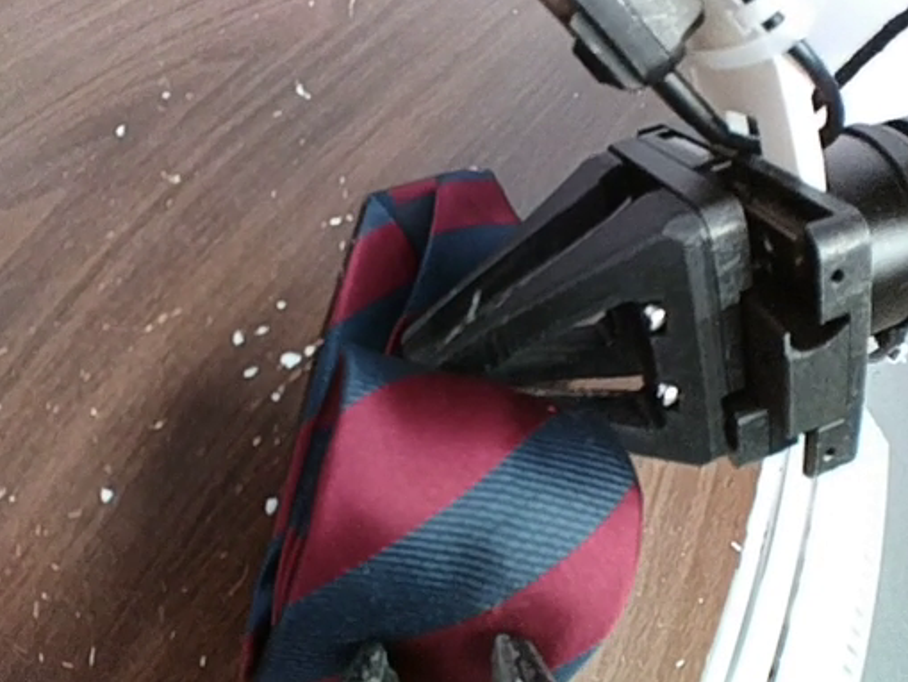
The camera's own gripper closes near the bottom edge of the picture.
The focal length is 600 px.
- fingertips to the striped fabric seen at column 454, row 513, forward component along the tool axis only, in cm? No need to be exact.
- Around 1 centimeter to go.
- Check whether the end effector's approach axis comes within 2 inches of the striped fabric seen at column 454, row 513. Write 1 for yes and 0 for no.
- 1
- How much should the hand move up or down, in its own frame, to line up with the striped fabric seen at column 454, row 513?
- Move 1.0 inches up.
